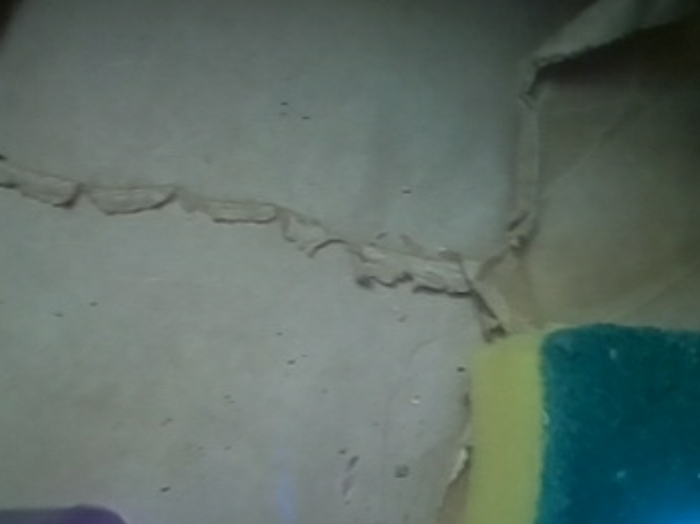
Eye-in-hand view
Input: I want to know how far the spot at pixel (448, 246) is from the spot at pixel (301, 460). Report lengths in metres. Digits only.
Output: 0.048
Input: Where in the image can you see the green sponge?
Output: (626, 468)
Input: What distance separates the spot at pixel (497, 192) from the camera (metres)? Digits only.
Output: 0.127
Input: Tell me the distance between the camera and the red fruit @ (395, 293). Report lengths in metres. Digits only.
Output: not visible
